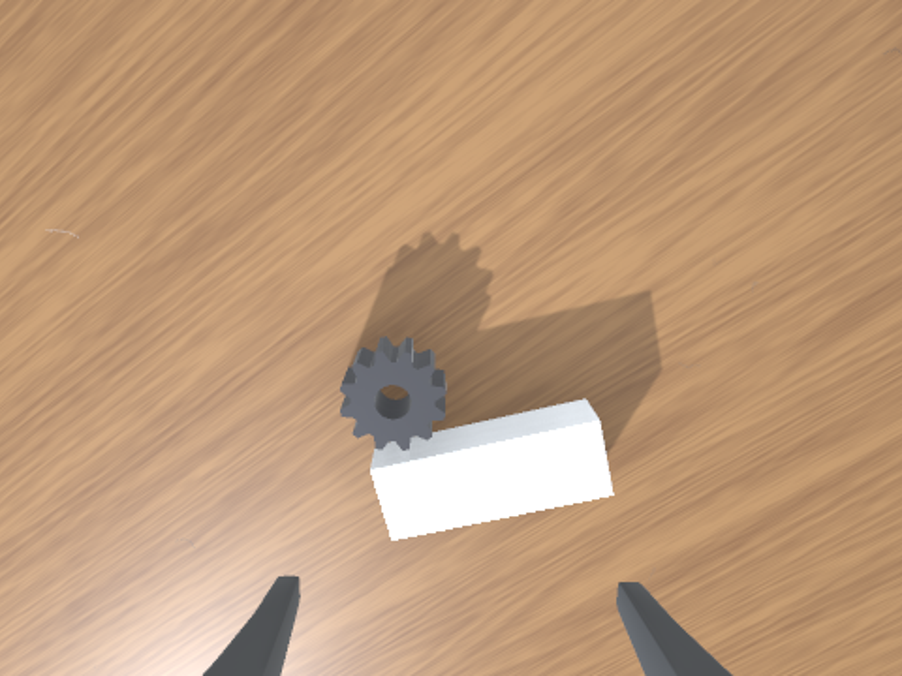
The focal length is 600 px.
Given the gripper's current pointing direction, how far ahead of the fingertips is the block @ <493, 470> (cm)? 8.6 cm
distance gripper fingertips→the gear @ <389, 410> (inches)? 3.8 in
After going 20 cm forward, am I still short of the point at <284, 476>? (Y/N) N
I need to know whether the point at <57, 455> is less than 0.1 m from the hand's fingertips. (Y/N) N
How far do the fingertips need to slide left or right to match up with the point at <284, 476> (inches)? left 2.4 in
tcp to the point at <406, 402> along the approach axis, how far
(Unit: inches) 3.9 in
